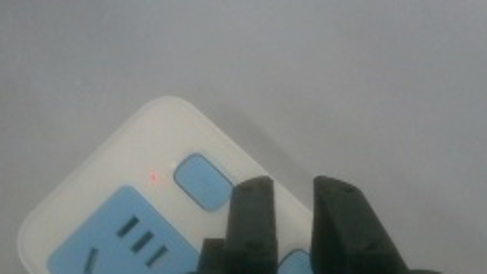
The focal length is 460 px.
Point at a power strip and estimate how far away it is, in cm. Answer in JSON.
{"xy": [113, 235], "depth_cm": 13.4}
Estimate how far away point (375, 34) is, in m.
0.178
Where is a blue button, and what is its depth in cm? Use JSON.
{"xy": [201, 180], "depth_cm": 13.6}
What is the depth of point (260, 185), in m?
0.105
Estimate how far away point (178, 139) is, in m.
0.141
